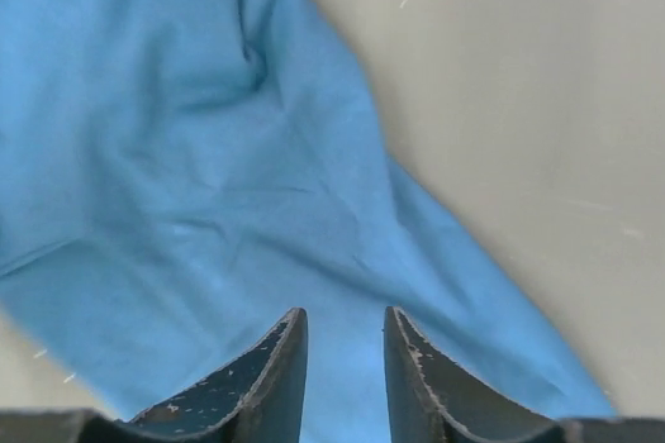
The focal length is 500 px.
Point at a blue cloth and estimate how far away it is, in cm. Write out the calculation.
Location: (175, 176)
Edges: (50, 349), (373, 110)
Apparent size = sqrt((373 - 50)**2 + (349 - 110)**2) = 402 px
True size ~ 21.4 cm
Distance = focal length * true size / apparent size = 500 * 21.4 / 402 = 26.6 cm
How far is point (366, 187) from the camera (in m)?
0.246
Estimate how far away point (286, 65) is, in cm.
23.6
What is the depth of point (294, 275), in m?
0.257
